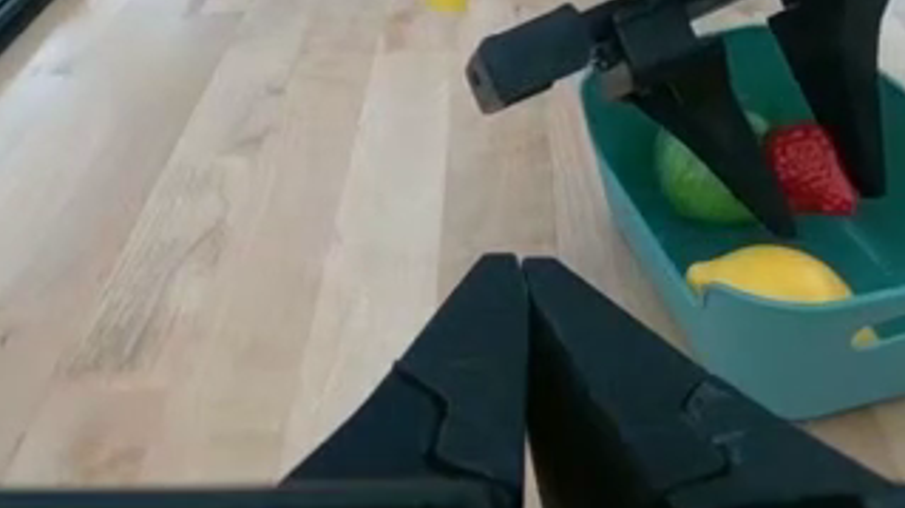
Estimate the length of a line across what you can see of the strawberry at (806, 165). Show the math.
Actual size ≈ 3.3 cm
Endpoints: (787, 125), (829, 215)
Size in the image = √((829 - 787)² + (215 - 125)²) = 99 px
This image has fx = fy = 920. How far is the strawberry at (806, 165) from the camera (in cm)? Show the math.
Distance from the camera = focal length × actual size / size in the image = 920 × 3.3 / 99 = 30.7 cm
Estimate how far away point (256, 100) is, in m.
0.499
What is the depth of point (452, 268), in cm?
36.4
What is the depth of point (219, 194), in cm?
42.9
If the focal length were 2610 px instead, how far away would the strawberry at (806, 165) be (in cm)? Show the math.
Distance from the camera = focal length × actual size / size in the image = 2610 × 3.3 / 99 = 87.0 cm
